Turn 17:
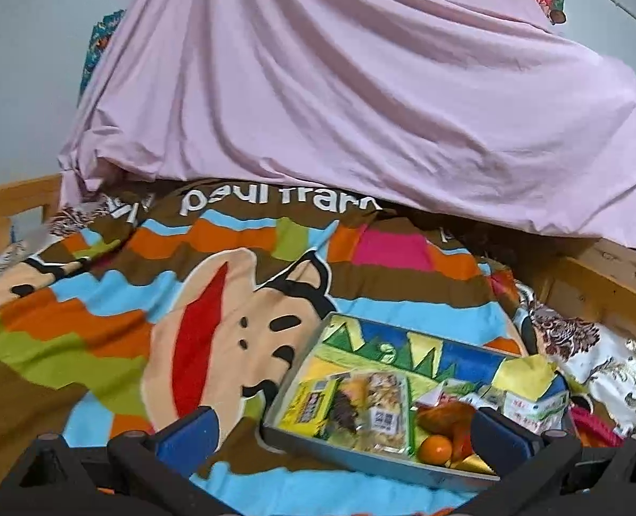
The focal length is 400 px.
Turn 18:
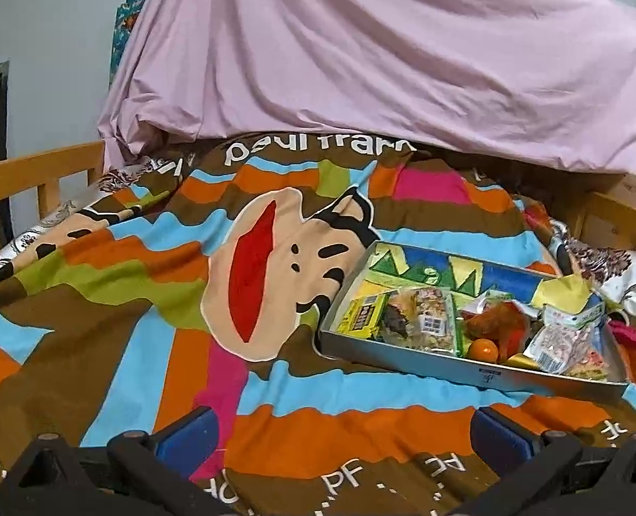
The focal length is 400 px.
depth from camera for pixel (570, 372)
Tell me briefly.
The distance from the camera to pixel (570, 372) is 353 mm.

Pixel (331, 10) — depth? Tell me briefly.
The distance between the lens and pixel (331, 10) is 804 mm.

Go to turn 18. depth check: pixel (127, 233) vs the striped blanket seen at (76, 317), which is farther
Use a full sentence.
Given pixel (127, 233) and the striped blanket seen at (76, 317), the farther one from the lens is pixel (127, 233).

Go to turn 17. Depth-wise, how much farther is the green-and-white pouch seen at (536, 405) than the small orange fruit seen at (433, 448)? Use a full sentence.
Compared with the small orange fruit seen at (433, 448), the green-and-white pouch seen at (536, 405) is farther from the lens by 65 mm.

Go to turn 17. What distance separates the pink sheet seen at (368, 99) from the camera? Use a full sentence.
From where the picture was taken, the pink sheet seen at (368, 99) is about 776 mm away.

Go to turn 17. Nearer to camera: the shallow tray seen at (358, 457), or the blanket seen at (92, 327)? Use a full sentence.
Checking the shallow tray seen at (358, 457) against the blanket seen at (92, 327), the one with less depth is the shallow tray.

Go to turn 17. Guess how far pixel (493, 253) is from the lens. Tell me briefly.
Along the camera's viewing axis, pixel (493, 253) is 992 mm out.

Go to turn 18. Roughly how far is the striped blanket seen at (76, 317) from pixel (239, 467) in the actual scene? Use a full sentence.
A string stretched from the striped blanket seen at (76, 317) to pixel (239, 467) would measure 199 mm.

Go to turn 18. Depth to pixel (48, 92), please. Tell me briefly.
Along the camera's viewing axis, pixel (48, 92) is 1020 mm out.

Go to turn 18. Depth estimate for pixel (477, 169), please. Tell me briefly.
Pixel (477, 169) is at a depth of 807 mm.

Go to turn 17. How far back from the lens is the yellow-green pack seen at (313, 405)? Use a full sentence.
The range from the camera to the yellow-green pack seen at (313, 405) is 404 mm.

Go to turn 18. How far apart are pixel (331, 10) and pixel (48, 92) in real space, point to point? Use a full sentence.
A string stretched from pixel (331, 10) to pixel (48, 92) would measure 950 mm.

